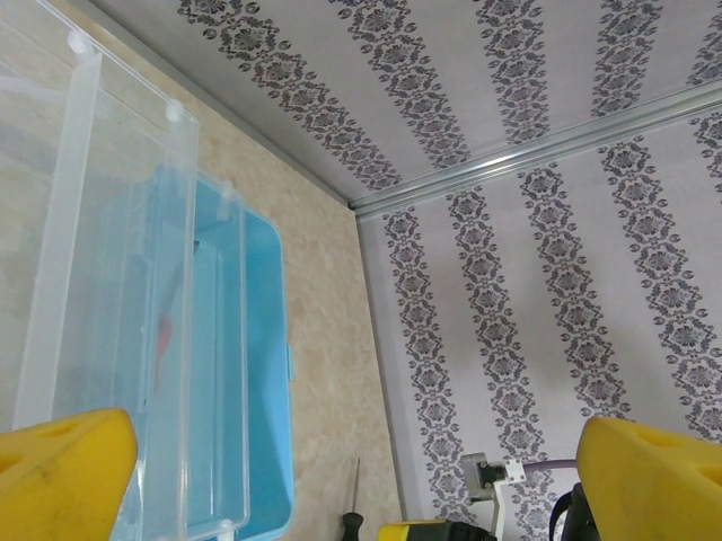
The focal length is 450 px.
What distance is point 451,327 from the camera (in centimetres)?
80.6

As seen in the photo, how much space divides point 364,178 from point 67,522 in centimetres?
78.9

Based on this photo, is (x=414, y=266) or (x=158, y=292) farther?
(x=414, y=266)

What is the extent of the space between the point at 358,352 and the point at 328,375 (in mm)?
118

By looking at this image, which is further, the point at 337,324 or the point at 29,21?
the point at 337,324

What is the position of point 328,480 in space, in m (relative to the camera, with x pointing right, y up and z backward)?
(-0.030, -0.255, -0.546)

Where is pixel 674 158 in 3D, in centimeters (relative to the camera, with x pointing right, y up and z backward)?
(51.1, 18.5, -70.0)

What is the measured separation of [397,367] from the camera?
2.730 feet

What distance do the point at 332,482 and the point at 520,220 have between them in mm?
537

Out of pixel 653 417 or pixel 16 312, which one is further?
pixel 653 417

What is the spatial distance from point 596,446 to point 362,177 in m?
0.765

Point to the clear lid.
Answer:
(123,260)

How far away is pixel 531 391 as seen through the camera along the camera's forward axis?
729mm

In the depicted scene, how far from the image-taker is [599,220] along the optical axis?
2.401 feet

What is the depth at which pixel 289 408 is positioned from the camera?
0.384 m

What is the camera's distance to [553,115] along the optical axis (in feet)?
2.340

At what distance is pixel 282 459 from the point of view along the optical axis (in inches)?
14.48

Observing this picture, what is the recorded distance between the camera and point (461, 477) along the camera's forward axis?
749 millimetres
